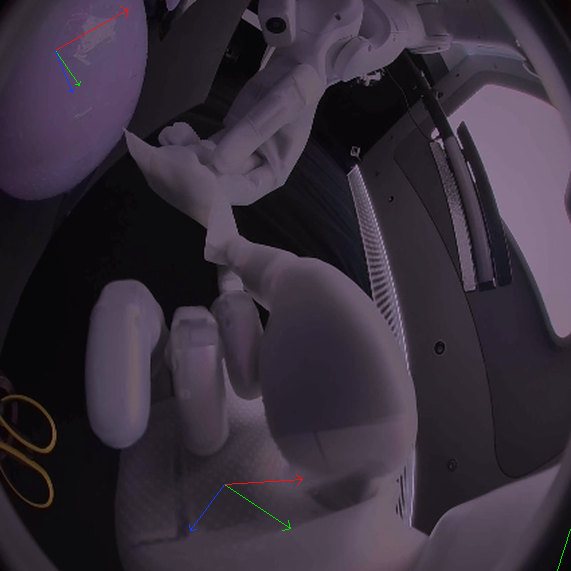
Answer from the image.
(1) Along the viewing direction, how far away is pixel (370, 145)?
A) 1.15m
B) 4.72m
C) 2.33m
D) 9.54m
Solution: C
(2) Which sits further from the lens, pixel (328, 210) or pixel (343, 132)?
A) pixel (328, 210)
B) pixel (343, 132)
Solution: B
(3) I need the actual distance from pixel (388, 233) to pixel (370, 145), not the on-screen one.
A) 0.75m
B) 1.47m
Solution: B
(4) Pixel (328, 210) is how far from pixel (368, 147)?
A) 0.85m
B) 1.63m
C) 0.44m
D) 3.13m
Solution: B
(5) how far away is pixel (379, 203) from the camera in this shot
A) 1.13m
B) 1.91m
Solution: B
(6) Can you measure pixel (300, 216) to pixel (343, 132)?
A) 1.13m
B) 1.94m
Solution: B
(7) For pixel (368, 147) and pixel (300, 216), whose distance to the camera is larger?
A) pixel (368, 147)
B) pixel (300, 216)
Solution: A
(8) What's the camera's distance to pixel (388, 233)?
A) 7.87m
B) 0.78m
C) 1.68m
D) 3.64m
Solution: C
